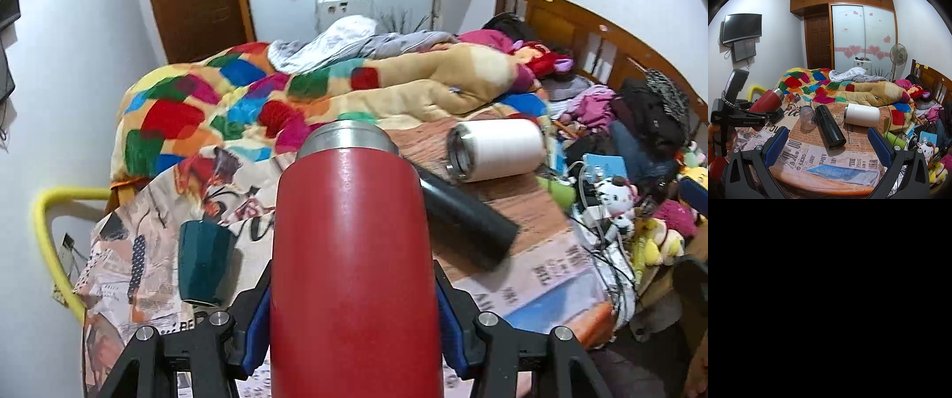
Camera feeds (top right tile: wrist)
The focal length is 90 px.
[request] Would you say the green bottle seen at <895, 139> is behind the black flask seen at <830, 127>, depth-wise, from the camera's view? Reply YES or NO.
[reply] YES
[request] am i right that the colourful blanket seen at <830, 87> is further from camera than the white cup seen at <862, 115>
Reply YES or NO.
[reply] YES
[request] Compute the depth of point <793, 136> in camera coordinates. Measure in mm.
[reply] 351
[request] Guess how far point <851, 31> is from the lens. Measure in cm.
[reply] 159.4
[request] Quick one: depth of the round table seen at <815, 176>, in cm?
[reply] 21.9
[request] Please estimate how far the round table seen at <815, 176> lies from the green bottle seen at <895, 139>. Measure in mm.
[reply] 453
